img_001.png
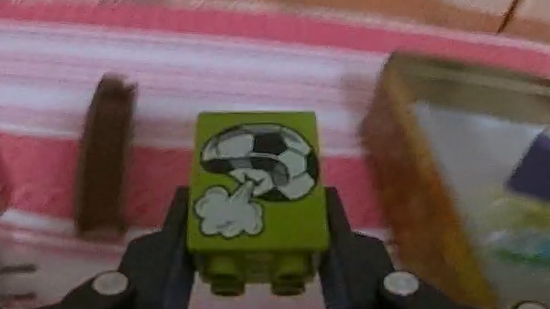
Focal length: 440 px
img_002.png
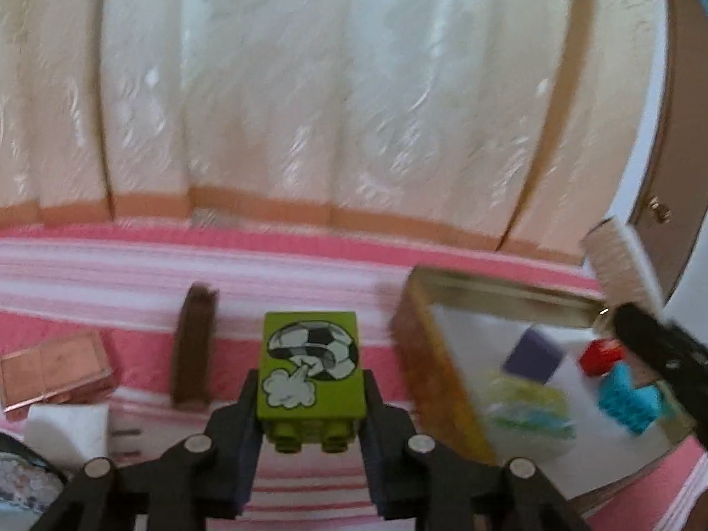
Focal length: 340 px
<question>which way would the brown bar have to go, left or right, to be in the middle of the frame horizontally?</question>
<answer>right</answer>
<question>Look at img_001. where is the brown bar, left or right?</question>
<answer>left</answer>
